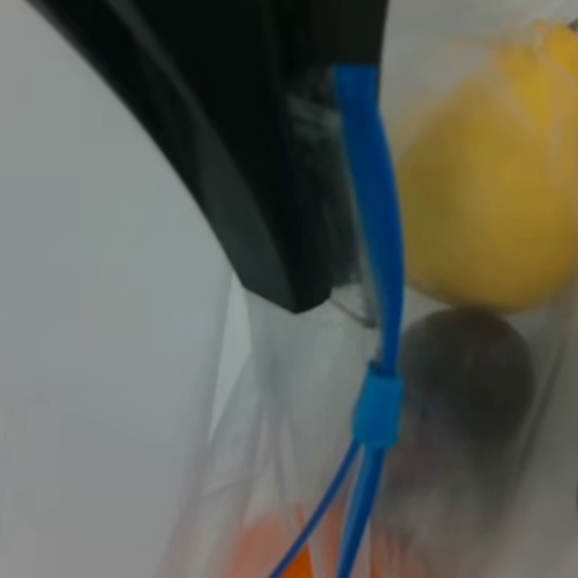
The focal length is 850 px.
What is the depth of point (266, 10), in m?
0.106
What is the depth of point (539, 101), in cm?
21.1
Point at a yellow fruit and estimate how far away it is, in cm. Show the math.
Position in the image: (506, 186)
Edges: (491, 308), (495, 44)
Span in the image = sqrt((495 - 491)**2 + (308 - 44)**2) = 264 px
True span ~ 7.1 cm
Depth = focal length * true span / span in the image = 850 * 7.1 / 264 = 22.9 cm
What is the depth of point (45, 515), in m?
0.455
